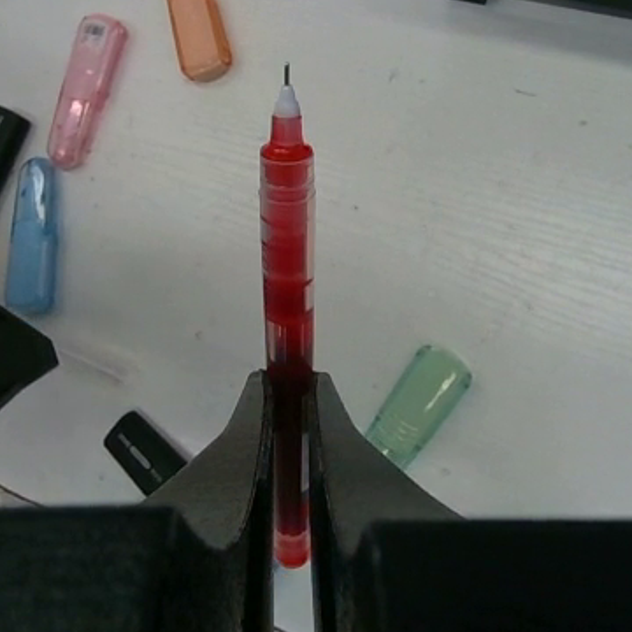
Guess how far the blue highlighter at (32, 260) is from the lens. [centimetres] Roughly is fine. 37
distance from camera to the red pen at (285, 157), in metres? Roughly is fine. 0.12
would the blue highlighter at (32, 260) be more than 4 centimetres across no
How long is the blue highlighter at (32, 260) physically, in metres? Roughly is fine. 0.08
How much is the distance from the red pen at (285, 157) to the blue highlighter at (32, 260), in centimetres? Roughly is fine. 29
